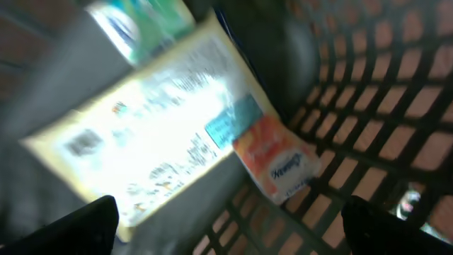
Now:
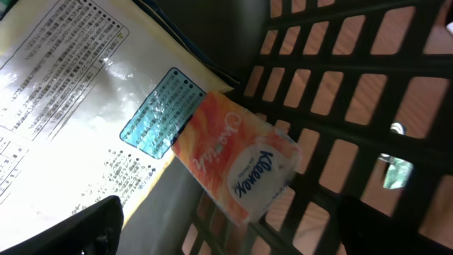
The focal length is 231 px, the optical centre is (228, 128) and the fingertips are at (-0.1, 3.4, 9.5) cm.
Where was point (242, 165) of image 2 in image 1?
[280, 160]
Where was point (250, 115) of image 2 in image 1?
[291, 133]
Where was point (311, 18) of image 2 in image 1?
[344, 86]
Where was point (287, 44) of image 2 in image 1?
[325, 100]
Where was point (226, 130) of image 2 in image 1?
[273, 139]
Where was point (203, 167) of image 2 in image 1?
[253, 158]
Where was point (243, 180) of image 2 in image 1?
[279, 168]
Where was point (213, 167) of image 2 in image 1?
[260, 159]
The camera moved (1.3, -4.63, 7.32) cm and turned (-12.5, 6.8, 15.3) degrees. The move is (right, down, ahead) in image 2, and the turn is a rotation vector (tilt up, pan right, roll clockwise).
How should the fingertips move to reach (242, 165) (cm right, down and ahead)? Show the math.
Same point in image 1: (280, 160)
Lens distortion: small
With the camera's turn undone = (280, 160) rotated by (12.5, -6.8, -15.3) degrees = (252, 99)
Parallax in y = 99 − 165 = -66 px
Pixels from centre = 99 − 128 = -29 px
Depth = (focal length × move down − pixels from centre × move ahead) / parallax = (231 × (-4.63) − (-29) × 7.32) / (-66) = (-1069.53 − (-212.28)) / (-66) = -857.25 / (-66) = 13.0 cm
Right of the camera = (x − centre x) × depth / focal length = (242 − 228) × 13.0 / 231 = 0.8 cm
Down from the camera = (y − centre y) × depth / focal length = (165 − 128) × 13.0 / 231 = 2.1 cm
Offset = (right, down, depth) − fingertips = (0.8, 2.1, 13.0) − (-0.1, 3.4, 9.5) = (0.9, -1.3, 3.5) cm
Between the fingers? no
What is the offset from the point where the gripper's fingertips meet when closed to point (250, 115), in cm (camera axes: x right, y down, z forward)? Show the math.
Same point in image 1: (291, 133)
Lens distortion: small
With the camera's turn undone = (291, 133) rotated by (12.5, -6.8, -15.3) degrees = (256, 70)
Parallax in y = 70 − 115 = -45 px
Pixels from centre = 70 − 128 = -58 px
Depth = (focal length × move down − pixels from centre × move ahead) / parallax = (231 × (-4.63) − (-58) × 7.32) / (-45) = (-1069.53 − (-424.56)) / (-45) = -644.97 / (-45) = 14.3 cm
Right of the camera = (x − centre x) × depth / focal length = (250 − 228) × 14.3 / 231 = 1.4 cm
Down from the camera = (y − centre y) × depth / focal length = (115 − 128) × 14.3 / 231 = -0.8 cm
Offset = (right, down, depth) − fingertips = (1.4, -0.8, 14.3) − (-0.1, 3.4, 9.5) = (1.5, -4.2, 4.8) cm
Between the fingers? no
